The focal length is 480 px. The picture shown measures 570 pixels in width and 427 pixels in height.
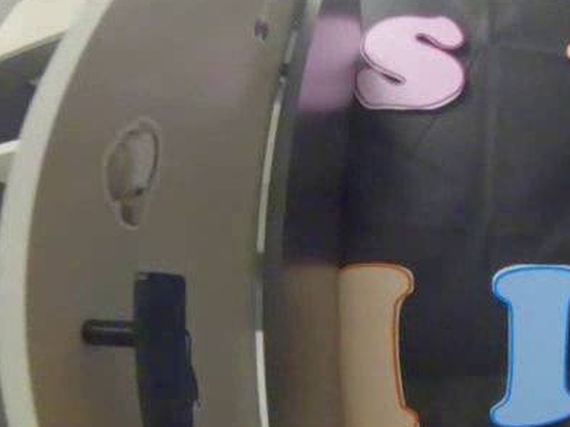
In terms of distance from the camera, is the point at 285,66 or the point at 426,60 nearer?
the point at 285,66

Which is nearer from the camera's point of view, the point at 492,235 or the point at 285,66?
the point at 285,66

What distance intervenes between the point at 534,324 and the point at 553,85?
1.676ft

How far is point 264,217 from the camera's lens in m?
0.388

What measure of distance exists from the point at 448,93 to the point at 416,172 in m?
0.178

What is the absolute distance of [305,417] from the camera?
1.335 ft

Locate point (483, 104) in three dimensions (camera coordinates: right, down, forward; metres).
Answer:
(0.326, -0.229, 0.752)

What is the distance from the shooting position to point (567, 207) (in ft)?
2.247

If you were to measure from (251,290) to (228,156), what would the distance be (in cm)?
11.8

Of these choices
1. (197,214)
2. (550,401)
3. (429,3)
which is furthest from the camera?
(429,3)

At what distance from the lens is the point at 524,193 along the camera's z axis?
0.702m

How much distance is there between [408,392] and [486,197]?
385 mm

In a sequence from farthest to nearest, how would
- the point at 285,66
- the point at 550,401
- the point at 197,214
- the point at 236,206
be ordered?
the point at 550,401 > the point at 285,66 > the point at 236,206 > the point at 197,214

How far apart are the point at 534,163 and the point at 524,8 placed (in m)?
0.420

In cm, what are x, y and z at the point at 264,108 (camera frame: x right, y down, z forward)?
(-2.3, -10.0, 39.6)

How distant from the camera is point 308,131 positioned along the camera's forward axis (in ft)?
1.502

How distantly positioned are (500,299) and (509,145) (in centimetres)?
30.5

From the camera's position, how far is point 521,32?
2.588 ft

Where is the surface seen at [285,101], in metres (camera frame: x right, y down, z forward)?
(-0.007, -0.111, 0.409)

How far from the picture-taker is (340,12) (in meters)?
0.555

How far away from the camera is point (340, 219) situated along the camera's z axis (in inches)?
27.46

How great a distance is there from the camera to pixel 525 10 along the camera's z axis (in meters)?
0.807
